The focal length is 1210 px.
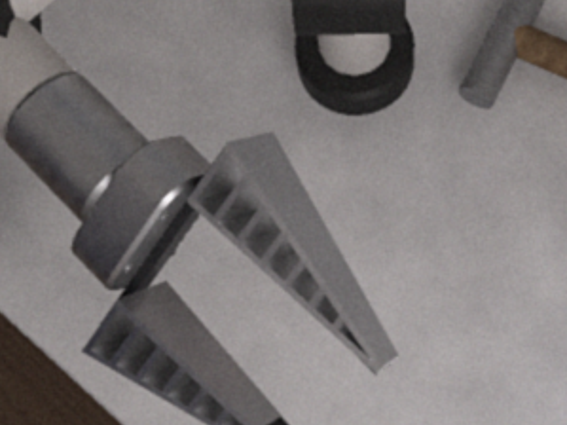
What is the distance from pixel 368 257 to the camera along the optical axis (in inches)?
32.48

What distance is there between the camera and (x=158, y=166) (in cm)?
56.7

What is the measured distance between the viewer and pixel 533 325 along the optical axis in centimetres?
80.0

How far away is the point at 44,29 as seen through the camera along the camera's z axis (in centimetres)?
90.0

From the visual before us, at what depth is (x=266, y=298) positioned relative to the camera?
0.823 metres

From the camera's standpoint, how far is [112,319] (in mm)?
596

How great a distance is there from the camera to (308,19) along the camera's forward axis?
74.1cm
